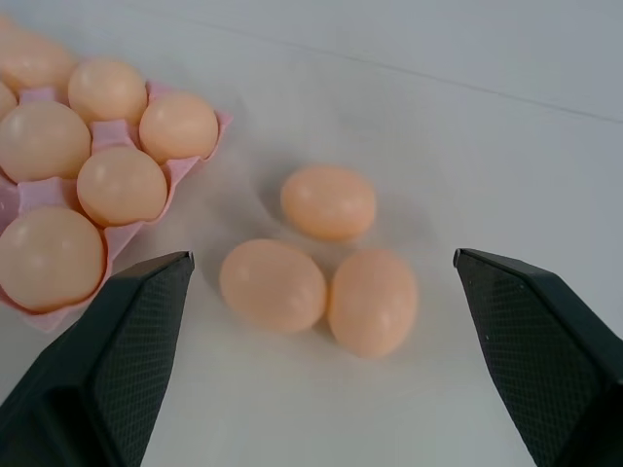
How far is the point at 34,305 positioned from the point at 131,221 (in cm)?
5.0

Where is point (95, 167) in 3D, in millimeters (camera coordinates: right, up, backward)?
(-96, 30, -174)

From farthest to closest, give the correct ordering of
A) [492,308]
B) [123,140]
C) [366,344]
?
[123,140], [366,344], [492,308]

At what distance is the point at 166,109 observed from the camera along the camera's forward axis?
0.198 metres

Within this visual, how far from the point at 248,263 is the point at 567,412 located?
12.2 cm

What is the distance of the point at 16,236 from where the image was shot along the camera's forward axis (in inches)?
5.90

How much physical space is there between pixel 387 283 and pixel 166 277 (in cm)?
9.7

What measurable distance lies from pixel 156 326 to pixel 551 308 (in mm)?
74

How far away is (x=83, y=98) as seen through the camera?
202mm

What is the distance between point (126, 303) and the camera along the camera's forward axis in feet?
0.221

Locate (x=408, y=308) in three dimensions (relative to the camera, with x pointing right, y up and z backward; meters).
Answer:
(0.041, -0.031, -0.155)

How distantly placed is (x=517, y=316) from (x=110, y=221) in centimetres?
16.2

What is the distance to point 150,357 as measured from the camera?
2.90 inches

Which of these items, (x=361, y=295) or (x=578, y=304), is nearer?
(x=578, y=304)

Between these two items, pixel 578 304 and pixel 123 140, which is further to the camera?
pixel 123 140

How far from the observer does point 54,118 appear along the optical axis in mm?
186

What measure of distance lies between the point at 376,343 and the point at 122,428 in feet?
0.351

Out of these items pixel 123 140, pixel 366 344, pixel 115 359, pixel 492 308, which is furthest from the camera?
pixel 123 140

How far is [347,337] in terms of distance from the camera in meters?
0.154

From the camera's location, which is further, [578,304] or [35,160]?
[35,160]

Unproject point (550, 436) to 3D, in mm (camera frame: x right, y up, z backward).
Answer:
(42, -35, -65)

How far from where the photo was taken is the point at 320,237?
18.9 centimetres

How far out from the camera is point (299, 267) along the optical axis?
16.2 cm
